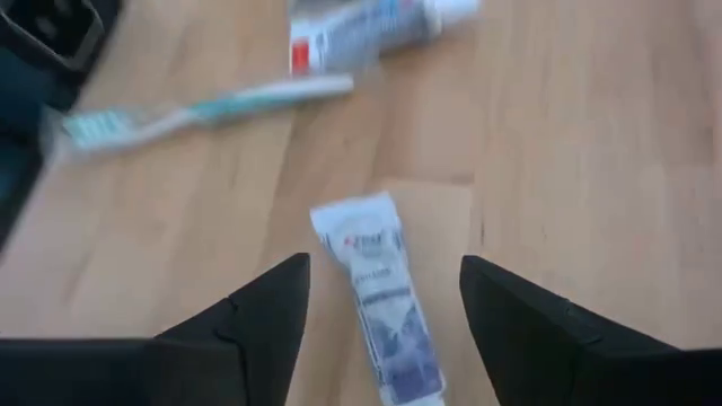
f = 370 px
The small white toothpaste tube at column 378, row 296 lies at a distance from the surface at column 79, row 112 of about 22.1 cm.
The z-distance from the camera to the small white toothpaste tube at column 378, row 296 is 13.3 cm.
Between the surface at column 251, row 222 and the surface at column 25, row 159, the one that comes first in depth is the surface at column 251, row 222.
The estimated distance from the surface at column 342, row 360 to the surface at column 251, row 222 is 7.6 cm.
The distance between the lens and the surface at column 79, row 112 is 22.5 cm.
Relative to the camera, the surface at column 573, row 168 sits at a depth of 15.7 cm.
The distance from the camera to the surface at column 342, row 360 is 14.8 cm.
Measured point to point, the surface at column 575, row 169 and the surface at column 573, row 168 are 0.1 cm apart.
